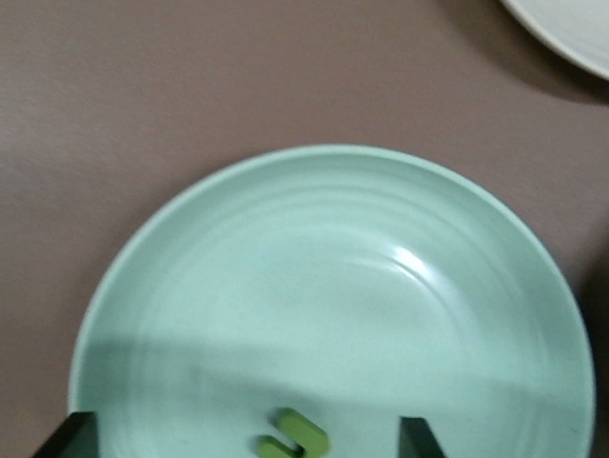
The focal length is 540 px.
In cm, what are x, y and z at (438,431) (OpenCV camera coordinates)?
(5.7, 8.6, 22.6)

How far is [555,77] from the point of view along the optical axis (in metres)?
0.229

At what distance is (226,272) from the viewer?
0.704 ft

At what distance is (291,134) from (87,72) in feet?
0.284

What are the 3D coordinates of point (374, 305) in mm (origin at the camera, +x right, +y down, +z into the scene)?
(28, 32, 222)

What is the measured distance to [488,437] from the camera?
22.3cm

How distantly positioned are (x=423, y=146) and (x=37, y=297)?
0.172 m

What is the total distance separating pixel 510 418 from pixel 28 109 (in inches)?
9.23

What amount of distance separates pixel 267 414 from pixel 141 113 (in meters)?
0.134

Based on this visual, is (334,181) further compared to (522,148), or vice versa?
(522,148)

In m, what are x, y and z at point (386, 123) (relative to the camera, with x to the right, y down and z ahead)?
(0.034, -0.044, 0.224)

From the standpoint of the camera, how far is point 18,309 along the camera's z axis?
0.215m

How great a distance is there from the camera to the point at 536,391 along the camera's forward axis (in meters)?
0.217

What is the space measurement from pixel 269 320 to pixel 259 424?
0.143 feet

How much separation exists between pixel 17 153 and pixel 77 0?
66 mm

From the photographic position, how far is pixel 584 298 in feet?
0.766

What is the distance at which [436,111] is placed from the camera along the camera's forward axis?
225 millimetres

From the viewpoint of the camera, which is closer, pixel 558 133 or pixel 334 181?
pixel 334 181

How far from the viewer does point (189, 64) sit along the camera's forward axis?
0.217 meters

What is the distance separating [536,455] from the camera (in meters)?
0.216
